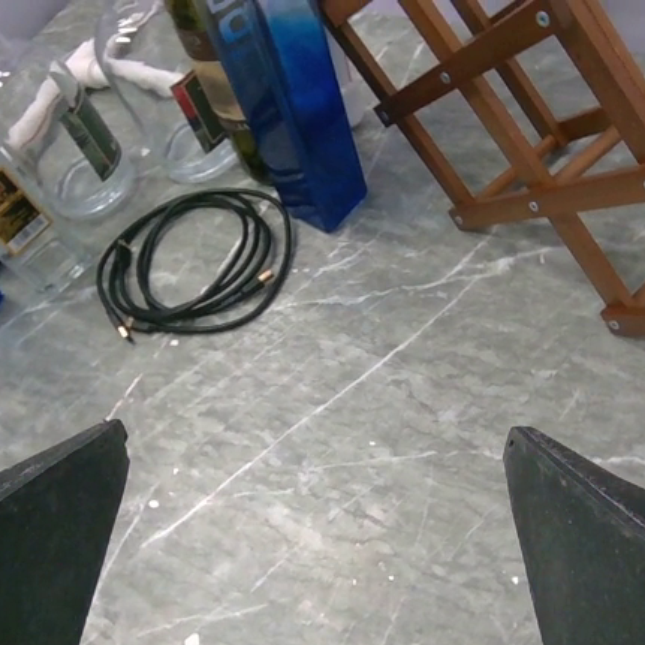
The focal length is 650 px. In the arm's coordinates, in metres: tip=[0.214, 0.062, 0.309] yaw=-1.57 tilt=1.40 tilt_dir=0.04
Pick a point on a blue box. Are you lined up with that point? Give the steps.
Blue box: pixel (267, 33)
Going straight down, the gripper lands at: (445, 624)
Offset right in the image ≈ -0.077 m
Offset up in the image ≈ 0.363 m
Image right, in the arm's axes = (cos(yaw), sin(yaw)) = (cos(-1.57), sin(-1.57)) = (0.001, -1.000)
Image up, in the arm's axes = (-sin(yaw), cos(yaw)) = (1.000, 0.001)
Move = offset right × image right + offset up × image up = -0.077 × (0.001, -1.000) + 0.363 × (1.000, 0.001) = (0.363, 0.077) m
New position = tip + move = (0.214, 0.062) + (0.363, 0.077) = (0.577, 0.139) m
Length of the move = √(0.363² + 0.077²) = 0.371 m
Lined up (within 0.02 m)? 0.371 ≥ 0.02, so no
